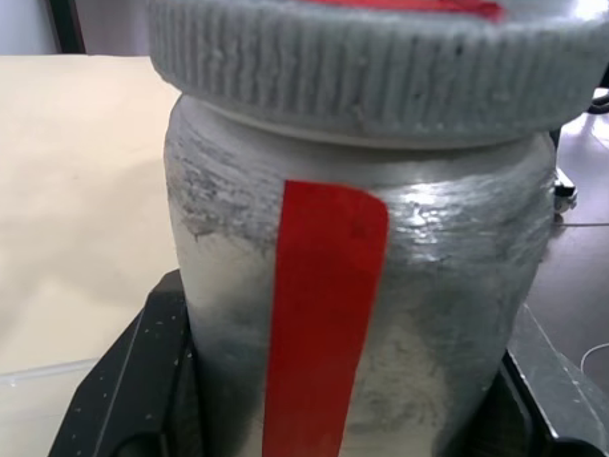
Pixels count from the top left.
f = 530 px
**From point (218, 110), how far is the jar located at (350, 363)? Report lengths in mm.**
30

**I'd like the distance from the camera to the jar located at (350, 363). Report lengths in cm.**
5.7

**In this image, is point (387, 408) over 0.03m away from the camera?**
yes

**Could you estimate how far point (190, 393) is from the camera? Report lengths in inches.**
2.6

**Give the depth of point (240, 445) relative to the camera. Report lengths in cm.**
6.8

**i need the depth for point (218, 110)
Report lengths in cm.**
5.4

